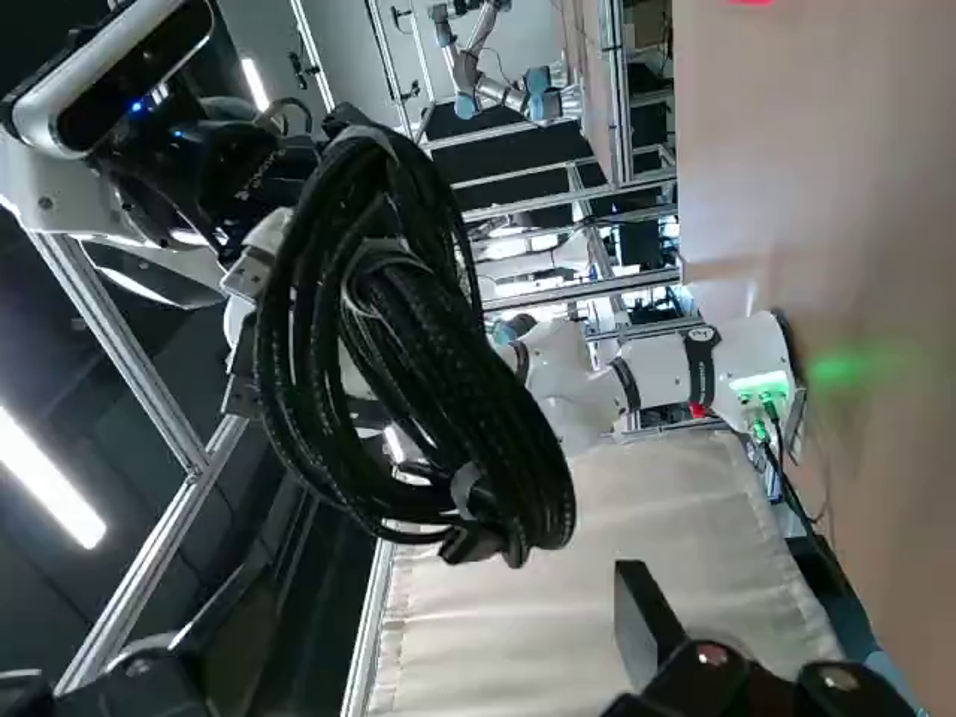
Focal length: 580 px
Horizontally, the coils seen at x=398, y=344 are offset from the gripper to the left.
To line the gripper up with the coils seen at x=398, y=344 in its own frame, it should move 17 mm to the left and 57 mm up.
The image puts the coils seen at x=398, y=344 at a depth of 180 mm.
